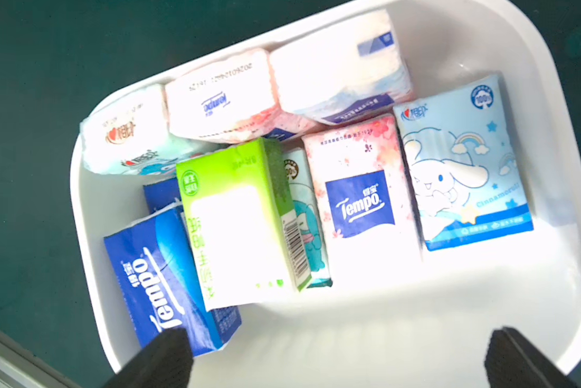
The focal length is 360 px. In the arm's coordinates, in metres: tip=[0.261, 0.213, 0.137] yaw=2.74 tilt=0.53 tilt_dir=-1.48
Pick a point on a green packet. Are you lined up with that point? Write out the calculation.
Green packet: at (247, 245)
Spot straight below the gripper: (382, 258)
Offset right in the image ≈ -0.062 m
Offset up in the image ≈ 0.008 m
Image right, in the arm's axes = (cos(yaw), sin(yaw)) = (cos(2.74), sin(2.74)) = (-0.920, 0.391)
Image up, in the arm's axes = (-sin(yaw), cos(yaw)) = (-0.391, -0.920)
Move = offset right * image right + offset up * image up = -0.062 * (-0.920, 0.391) + 0.008 * (-0.391, -0.920) = (0.054, -0.032) m
Target = tip + move = (0.261, 0.213) + (0.054, -0.032) = (0.315, 0.181) m
Length of the move = sqrt(0.054^2 + (-0.032)^2) = 0.063 m
Lined up (within 0.02 m)? 0.063 >= 0.02, so no
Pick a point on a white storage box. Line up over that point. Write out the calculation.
White storage box: at (367, 347)
Spot straight below the gripper: (382, 258)
Offset right in the image ≈ -0.009 m
Offset up in the image ≈ -0.050 m
Image right, in the arm's axes = (cos(yaw), sin(yaw)) = (cos(2.74), sin(2.74)) = (-0.920, 0.391)
Image up, in the arm's axes = (-sin(yaw), cos(yaw)) = (-0.391, -0.920)
Move = offset right * image right + offset up * image up = -0.009 * (-0.920, 0.391) + (-0.050) * (-0.391, -0.920) = (0.028, 0.042) m
Target = tip + move = (0.261, 0.213) + (0.028, 0.042) = (0.289, 0.255) m
Length of the move = sqrt(0.028^2 + 0.042^2) = 0.050 m
Lined up to begin with (within 0.02 m)? 0.050 >= 0.02, so no
